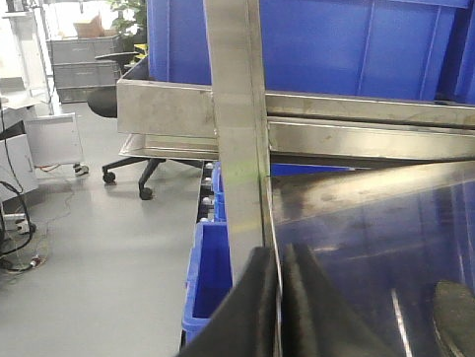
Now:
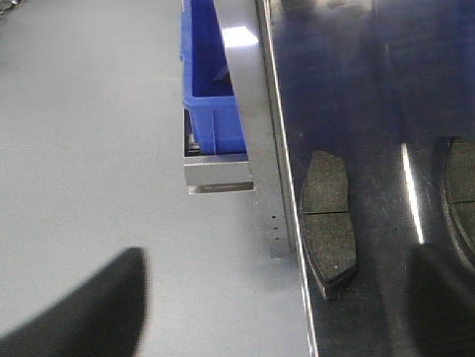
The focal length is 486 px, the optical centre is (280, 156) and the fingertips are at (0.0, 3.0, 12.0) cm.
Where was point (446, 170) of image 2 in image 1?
[434, 304]
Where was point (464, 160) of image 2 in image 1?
[449, 294]
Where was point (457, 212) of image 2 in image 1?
[447, 333]
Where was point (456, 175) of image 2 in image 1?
[443, 305]
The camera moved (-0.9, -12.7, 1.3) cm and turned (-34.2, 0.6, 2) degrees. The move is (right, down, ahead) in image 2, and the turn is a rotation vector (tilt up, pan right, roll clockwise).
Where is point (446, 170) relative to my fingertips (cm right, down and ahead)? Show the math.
Same point in image 1: (434, 304)
Lens distortion: small
Without the rotation = (434, 304) rotated by (34.2, -0.6, -2) degrees = (429, -1)
Shift in y = -1 - 170 = -171 px
Pixels from centre = -1 - 156 = -157 px
Depth = (focal length * move down - pixels from centre * move ahead) / shift = (486 * (-12.7) - (-157) * 1.3) / (-171) = (-6172.2 - (-204.1)) / (-171) = -5968.1 / (-171) = 34.9 cm
Right of the camera = (x - centre x) * depth / focal length = (446 - 280) * 34.9 / 486 = 11.9 cm
Down from the camera = (y - centre y) * depth / focal length = (170 - 156) * 34.9 / 486 = 1.0 cm
From the fingertips = (right, down, depth) - fingertips = (11.9, 1.0, 34.9) - (0.0, 3.0, 12.0) = (11.9, -2.0, 22.9) cm
Would closing now pinch that exact spot? no
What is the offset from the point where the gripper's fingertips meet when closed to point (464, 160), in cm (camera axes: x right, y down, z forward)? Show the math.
Same point in image 1: (449, 294)
Lens distortion: small
Without the rotation = (449, 294) rotated by (34.2, -0.6, -2) degrees = (446, -11)
Shift in y = -11 - 160 = -171 px
Pixels from centre = -11 - 156 = -167 px
Depth = (focal length * move down - pixels from centre * move ahead) / shift = (486 * (-12.7) - (-167) * 1.3) / (-171) = (-6172.2 - (-217.1)) / (-171) = -5955.1 / (-171) = 34.8 cm
Right of the camera = (x - centre x) * depth / focal length = (464 - 280) * 34.8 / 486 = 13.2 cm
Down from the camera = (y - centre y) * depth / focal length = (160 - 156) * 34.8 / 486 = 0.3 cm
From the fingertips = (right, down, depth) - fingertips = (13.2, 0.3, 34.8) - (0.0, 3.0, 12.0) = (13.2, -2.7, 22.8) cm
Would closing now pinch that exact spot? no
